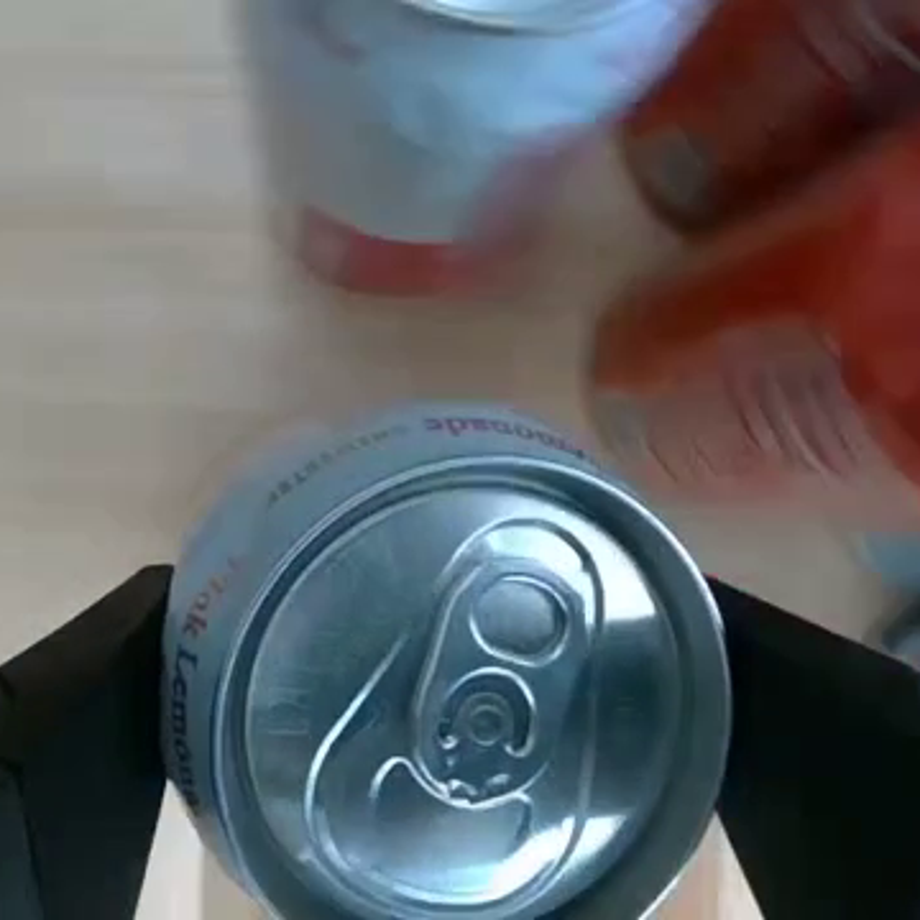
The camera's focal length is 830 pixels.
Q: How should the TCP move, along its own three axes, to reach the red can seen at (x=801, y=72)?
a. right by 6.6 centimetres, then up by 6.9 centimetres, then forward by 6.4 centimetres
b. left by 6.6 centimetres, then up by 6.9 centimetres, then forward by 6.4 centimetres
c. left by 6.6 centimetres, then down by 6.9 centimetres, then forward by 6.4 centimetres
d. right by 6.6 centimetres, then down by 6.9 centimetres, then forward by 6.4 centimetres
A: a.
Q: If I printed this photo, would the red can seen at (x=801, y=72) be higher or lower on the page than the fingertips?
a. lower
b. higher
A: b.
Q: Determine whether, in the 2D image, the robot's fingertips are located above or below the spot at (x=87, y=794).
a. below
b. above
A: b.
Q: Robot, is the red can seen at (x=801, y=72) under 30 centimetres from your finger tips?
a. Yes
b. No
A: a.
